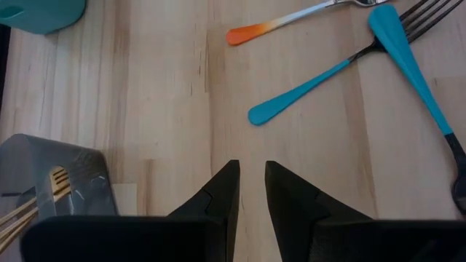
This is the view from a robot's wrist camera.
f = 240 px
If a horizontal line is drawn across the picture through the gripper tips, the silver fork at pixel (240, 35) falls above it.
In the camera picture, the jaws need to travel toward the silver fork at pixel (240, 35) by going up.
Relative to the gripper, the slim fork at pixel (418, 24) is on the right.
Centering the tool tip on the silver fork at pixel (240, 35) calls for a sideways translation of 0.5 cm to the left.
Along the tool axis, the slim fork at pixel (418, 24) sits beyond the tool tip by 10.3 cm.
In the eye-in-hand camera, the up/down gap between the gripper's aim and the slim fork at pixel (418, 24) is 7.3 cm up.
